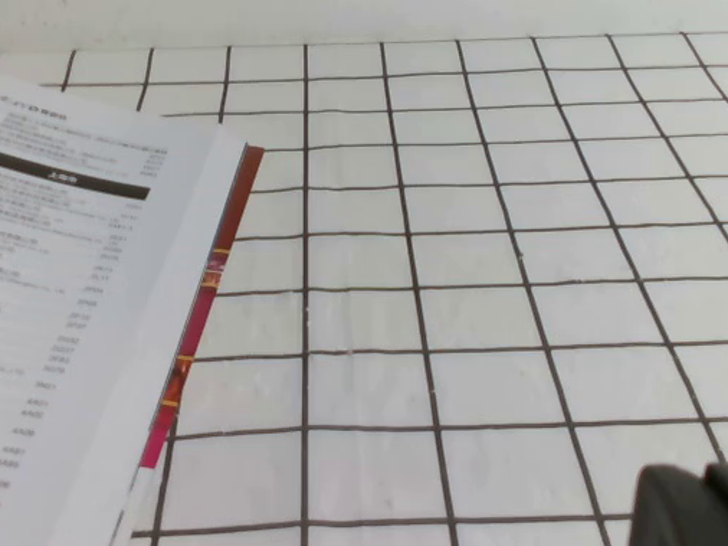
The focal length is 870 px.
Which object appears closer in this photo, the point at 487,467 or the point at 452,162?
the point at 487,467

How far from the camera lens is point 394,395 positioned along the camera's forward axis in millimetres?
322

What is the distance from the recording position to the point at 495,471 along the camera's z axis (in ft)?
0.972

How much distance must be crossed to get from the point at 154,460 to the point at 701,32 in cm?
44.1

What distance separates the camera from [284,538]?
275mm

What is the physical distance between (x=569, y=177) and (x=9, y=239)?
0.863 feet

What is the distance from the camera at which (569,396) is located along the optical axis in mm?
323

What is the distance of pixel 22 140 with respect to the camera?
1.454ft

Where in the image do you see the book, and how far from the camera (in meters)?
(22, 333), 0.335 meters

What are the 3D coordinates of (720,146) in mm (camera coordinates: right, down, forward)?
(183, -65, 458)

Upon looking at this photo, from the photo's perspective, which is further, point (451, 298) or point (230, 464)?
point (451, 298)

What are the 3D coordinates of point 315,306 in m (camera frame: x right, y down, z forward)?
(-0.020, 0.014, 0.358)

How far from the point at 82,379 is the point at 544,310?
0.601 feet

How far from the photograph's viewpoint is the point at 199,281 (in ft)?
1.206

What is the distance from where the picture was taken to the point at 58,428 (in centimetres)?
29.8

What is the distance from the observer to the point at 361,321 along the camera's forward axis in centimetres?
35.2

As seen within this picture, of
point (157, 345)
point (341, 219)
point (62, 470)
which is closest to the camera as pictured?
point (62, 470)

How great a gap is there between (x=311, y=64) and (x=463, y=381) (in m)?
0.262
